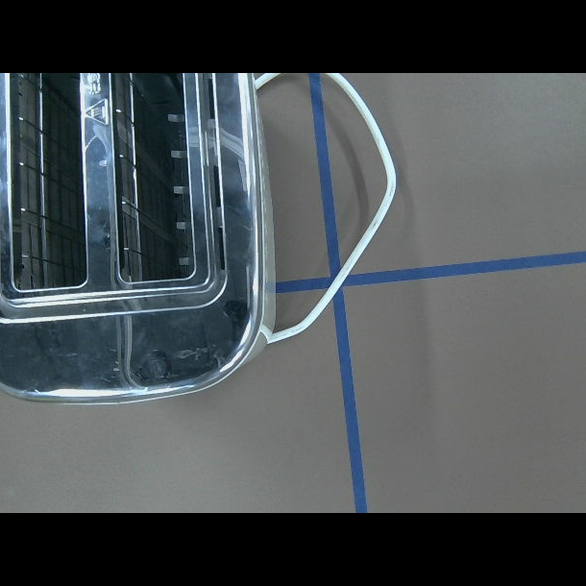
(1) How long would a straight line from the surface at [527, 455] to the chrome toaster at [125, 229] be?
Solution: I'd say 368 millimeters.
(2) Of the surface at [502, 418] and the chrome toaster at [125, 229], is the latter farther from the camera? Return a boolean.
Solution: false
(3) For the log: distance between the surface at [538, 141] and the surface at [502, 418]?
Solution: I get 248 millimeters.
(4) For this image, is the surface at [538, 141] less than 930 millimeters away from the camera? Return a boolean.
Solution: true
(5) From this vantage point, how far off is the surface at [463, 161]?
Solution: Approximately 403 millimeters.
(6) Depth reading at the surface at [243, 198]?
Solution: It's about 222 millimeters away.
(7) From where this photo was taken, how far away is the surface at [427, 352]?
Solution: The depth is 390 millimeters.
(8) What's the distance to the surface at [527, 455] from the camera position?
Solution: The depth is 381 millimeters.
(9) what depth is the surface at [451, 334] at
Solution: Roughly 391 millimeters from the viewpoint.
